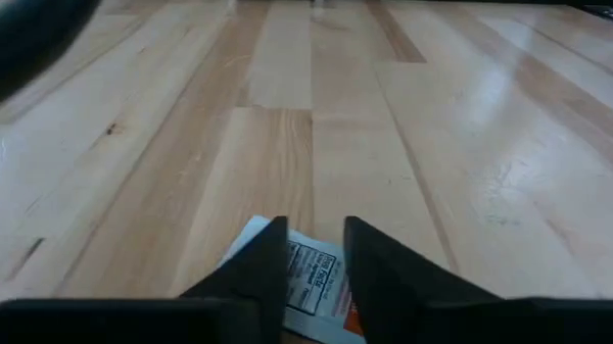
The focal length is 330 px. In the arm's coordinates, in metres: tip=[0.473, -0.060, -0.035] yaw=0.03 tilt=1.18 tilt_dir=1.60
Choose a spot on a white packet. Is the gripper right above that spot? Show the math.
White packet: pixel (321, 316)
Spot straight below the gripper: (317, 253)
Error right in the picture ≈ -0.001 m
Error up in the picture ≈ -0.023 m
Picture right, in the arm's axes = (cos(yaw), sin(yaw)) = (cos(0.03), sin(0.03)) = (1.000, 0.030)
Picture up, in the arm's axes = (-sin(yaw), cos(yaw)) = (-0.030, 1.000)
Move = error right × picture right + error up × picture up = -0.001 × (1.000, 0.030) + (-0.023) × (-0.030, 1.000) = (0.000, -0.023) m
Target = tip + move = (0.473, -0.060) + (0.000, -0.023) = (0.473, -0.083) m
Length of the move = √(0.000² + (-0.023)²) = 0.023 m
Lined up (within 0.02 m)? 0.023 ≥ 0.02, so no
